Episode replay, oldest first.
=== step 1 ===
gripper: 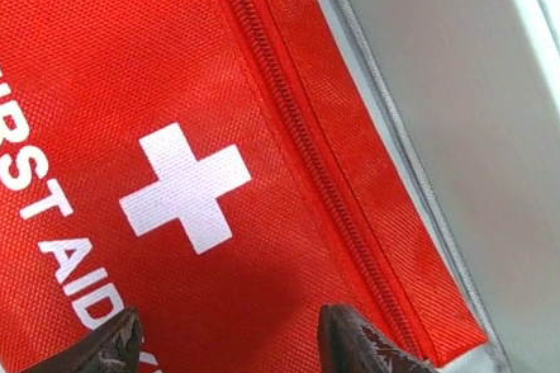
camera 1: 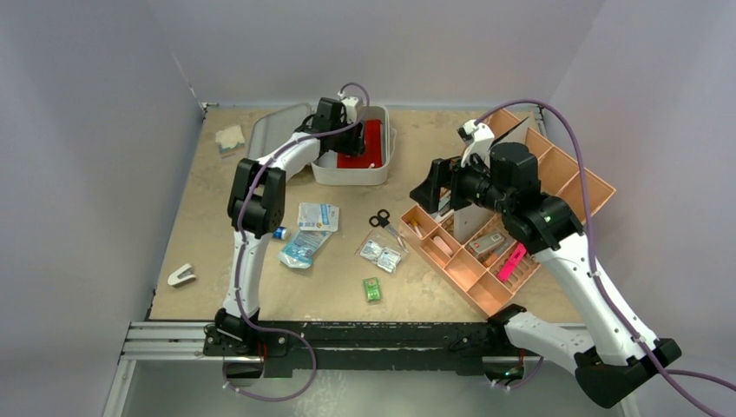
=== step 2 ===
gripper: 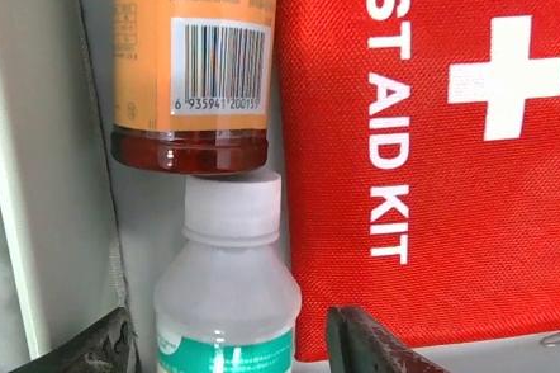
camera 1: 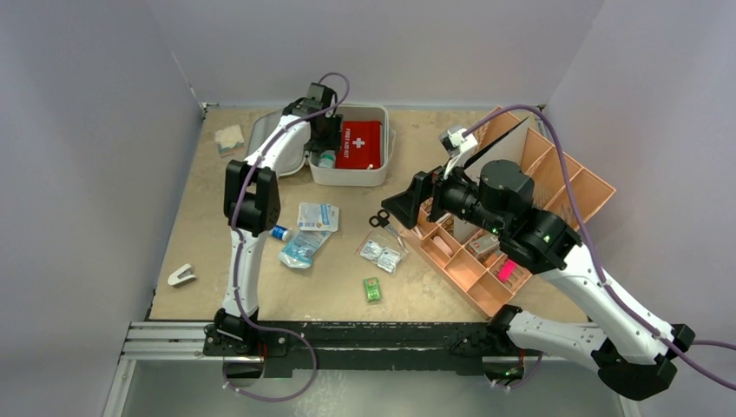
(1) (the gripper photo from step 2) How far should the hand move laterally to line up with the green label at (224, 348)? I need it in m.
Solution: left 0.005
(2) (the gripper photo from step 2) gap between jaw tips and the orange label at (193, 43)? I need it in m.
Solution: 0.072
